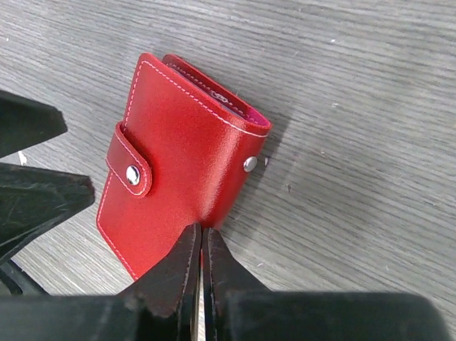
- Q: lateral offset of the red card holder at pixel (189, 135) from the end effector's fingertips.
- Left: 0.4 centimetres
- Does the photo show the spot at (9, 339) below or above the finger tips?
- Below
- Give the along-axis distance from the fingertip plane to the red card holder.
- 2.9 centimetres
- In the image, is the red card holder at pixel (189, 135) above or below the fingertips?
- Above
